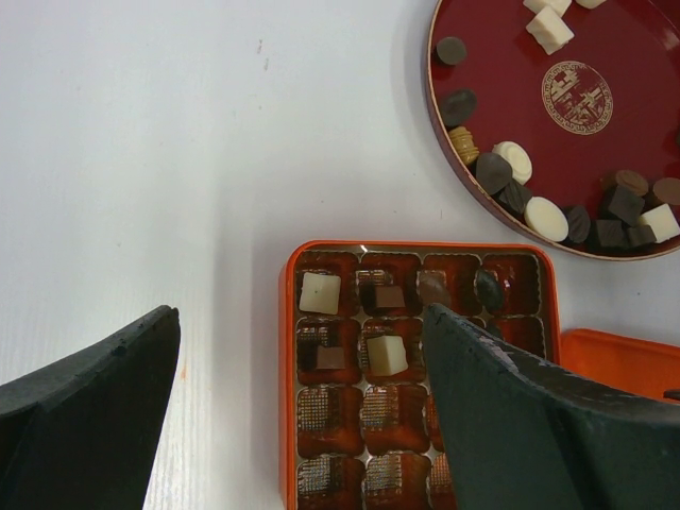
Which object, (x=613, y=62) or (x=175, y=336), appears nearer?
(x=175, y=336)

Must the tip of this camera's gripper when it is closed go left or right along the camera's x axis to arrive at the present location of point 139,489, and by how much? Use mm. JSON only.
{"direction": "left", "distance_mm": 36}

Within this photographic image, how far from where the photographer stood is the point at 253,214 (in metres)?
0.339

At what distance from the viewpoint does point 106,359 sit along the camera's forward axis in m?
0.093

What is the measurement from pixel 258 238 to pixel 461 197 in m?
0.168

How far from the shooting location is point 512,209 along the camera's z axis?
37.1 centimetres

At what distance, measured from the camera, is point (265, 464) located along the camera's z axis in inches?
12.19

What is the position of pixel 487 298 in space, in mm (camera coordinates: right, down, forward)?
(103, 30, 331)

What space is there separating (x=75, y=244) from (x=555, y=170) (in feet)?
1.253

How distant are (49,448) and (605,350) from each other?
40.9 cm

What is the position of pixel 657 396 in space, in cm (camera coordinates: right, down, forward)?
(25.4, 11.4, 38.6)

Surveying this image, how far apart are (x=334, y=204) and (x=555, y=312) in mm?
172

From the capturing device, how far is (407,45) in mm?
394

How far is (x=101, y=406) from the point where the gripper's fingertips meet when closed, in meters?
0.071

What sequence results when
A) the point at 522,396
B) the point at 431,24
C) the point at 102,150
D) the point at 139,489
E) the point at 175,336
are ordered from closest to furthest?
the point at 522,396
the point at 139,489
the point at 175,336
the point at 102,150
the point at 431,24

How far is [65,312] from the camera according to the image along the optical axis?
0.298 m

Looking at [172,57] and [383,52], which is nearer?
[172,57]

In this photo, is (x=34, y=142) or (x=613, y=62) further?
(x=613, y=62)

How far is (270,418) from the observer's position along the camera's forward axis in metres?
0.317

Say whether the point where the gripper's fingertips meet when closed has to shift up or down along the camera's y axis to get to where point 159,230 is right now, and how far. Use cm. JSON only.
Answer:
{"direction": "up", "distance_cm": 3.7}

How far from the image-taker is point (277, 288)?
0.329 meters

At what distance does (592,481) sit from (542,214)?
0.339m

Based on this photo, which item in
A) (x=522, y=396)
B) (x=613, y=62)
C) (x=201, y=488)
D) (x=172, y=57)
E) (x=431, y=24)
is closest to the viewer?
(x=522, y=396)

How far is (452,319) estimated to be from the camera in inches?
4.97

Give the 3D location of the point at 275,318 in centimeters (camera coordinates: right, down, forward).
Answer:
(-4.7, 4.5, 32.9)

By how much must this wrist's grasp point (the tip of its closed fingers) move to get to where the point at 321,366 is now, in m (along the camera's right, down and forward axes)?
(0.001, 0.053, 0.148)

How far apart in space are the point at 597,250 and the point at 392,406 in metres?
0.213
